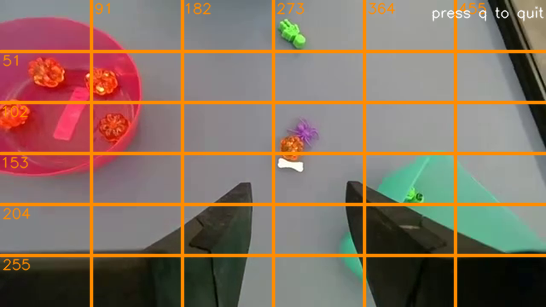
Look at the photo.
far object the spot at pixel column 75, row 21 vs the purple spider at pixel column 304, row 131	The purple spider at pixel column 304, row 131
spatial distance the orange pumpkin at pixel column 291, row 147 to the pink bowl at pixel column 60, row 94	20.6 centimeters
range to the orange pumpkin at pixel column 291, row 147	26.7 centimeters
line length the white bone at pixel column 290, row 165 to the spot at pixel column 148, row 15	20.6 centimeters
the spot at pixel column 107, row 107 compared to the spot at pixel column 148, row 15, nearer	The spot at pixel column 107, row 107
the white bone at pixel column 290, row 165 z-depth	26.6 centimeters
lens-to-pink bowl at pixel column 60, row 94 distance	23.2 centimeters
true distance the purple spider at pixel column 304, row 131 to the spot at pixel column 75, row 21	21.4 centimeters
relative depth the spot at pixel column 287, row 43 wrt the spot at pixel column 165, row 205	7.7 centimeters
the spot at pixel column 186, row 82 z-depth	26.7 centimeters
